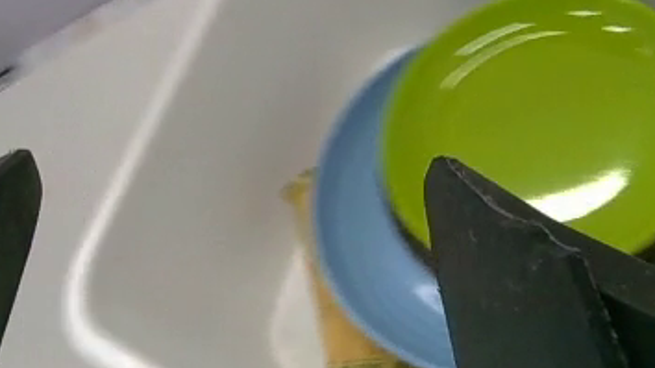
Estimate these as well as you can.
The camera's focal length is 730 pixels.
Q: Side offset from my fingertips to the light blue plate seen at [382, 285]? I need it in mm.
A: Should be 64 millimeters right.
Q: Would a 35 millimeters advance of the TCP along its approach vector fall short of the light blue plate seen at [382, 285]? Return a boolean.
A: true
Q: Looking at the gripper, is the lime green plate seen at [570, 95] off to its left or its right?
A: Right, as far as I can tell.
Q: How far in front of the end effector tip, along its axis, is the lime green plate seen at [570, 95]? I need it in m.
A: Something like 0.126 meters.
